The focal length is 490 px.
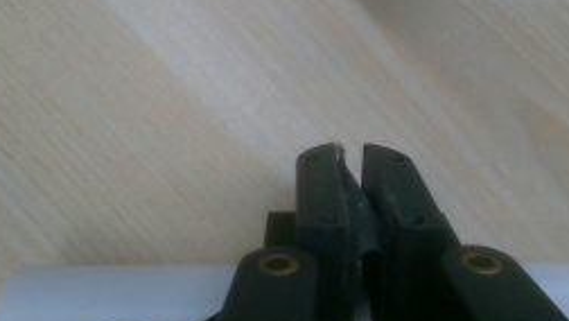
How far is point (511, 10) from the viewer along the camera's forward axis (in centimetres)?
14.5

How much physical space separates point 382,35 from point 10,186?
105 mm

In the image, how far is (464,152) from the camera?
134 mm

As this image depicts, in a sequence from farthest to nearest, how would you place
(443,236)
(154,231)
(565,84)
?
(565,84) > (154,231) > (443,236)

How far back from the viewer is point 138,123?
12.6cm

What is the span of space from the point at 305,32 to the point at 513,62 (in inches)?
2.45

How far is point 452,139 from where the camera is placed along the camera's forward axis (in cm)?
13.4

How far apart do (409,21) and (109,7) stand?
84mm

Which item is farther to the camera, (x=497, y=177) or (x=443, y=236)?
(x=497, y=177)

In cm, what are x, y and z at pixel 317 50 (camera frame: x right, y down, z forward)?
(0.9, -3.0, 13.6)

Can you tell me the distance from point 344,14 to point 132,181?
0.074 meters

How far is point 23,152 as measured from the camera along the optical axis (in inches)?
4.81

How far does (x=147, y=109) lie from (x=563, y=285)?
104 mm

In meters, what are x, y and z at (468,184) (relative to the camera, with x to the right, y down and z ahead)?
(0.050, 0.006, 0.132)

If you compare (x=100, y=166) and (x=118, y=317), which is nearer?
(x=118, y=317)

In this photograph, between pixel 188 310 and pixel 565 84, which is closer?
pixel 188 310

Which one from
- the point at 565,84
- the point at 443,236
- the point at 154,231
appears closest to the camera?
the point at 443,236

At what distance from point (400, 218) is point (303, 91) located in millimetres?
65

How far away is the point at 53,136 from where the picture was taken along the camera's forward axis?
12.4 cm

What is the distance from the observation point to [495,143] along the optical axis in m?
0.135

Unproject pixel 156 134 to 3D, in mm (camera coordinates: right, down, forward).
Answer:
(-32, -7, 126)

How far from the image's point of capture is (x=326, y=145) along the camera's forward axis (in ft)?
0.415

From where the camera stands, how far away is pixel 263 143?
0.129 metres
